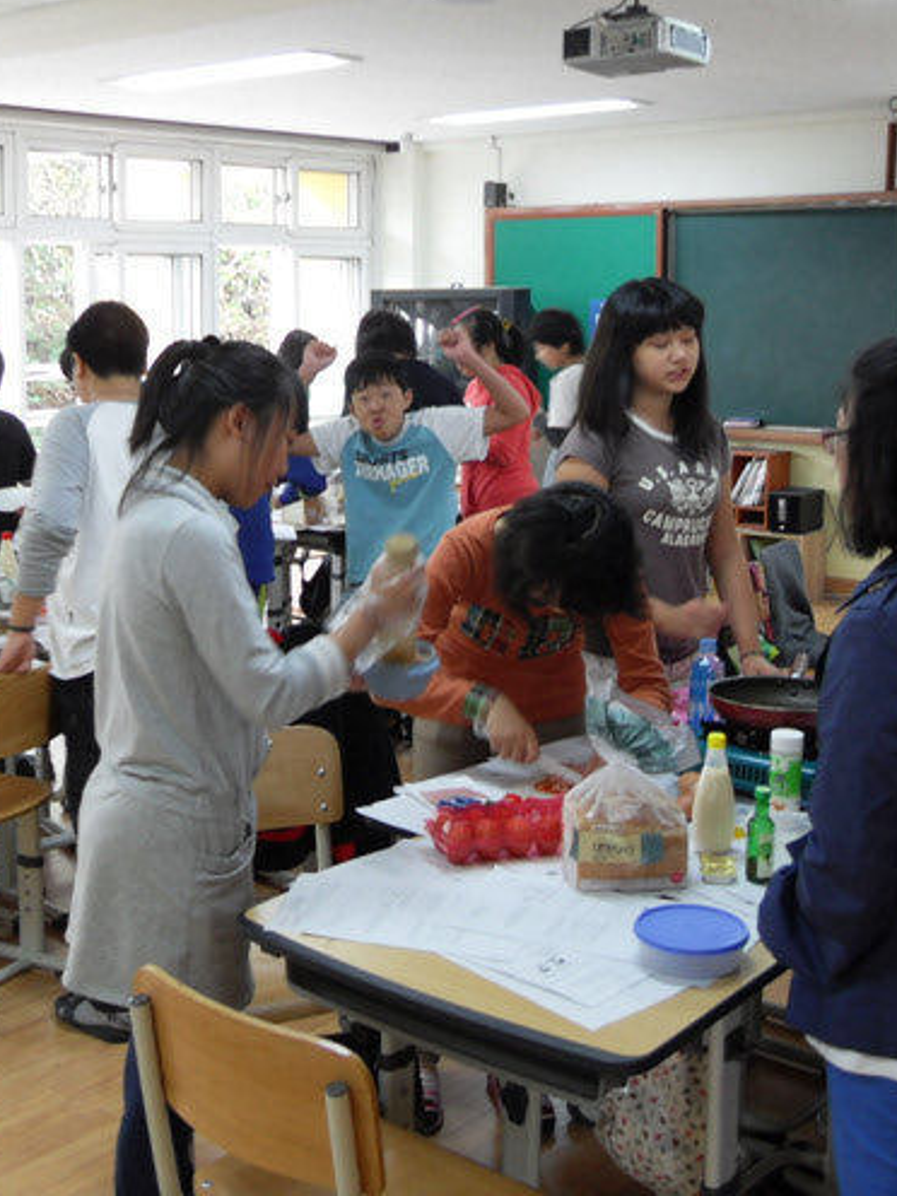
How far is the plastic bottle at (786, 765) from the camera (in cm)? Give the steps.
Endpoints: (787, 727), (786, 813)
Physical size ~ 14.8 cm
Size in the image = sqrt((787 - 786)**2 + (813 - 727)**2) = 86 px
Focal length ~ 1560 px
Distance = focal length * physical size / size in the image = 1560 * 14.8 / 86 = 268.5 cm
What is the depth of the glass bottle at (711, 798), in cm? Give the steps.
Endpoints: (710, 733), (715, 884)
Physical size ~ 23.0 cm
Size in the image = sqrt((715 - 710)**2 + (884 - 733)**2) = 151 px
Distance = focal length * physical size / size in the image = 1560 * 23.0 / 151 = 237.6 cm
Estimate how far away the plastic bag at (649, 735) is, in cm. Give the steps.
Endpoints: (587, 695), (696, 766)
Physical size ~ 20.2 cm
Size in the image = sqrt((696 - 587)**2 + (766 - 695)**2) = 130 px
Distance = focal length * physical size / size in the image = 1560 * 20.2 / 130 = 242.4 cm
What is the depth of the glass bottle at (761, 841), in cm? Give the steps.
Endpoints: (762, 786), (758, 884)
Physical size ~ 14.9 cm
Size in the image = sqrt((762 - 758)**2 + (884 - 786)**2) = 98 px
Distance = focal length * physical size / size in the image = 1560 * 14.9 / 98 = 237.2 cm
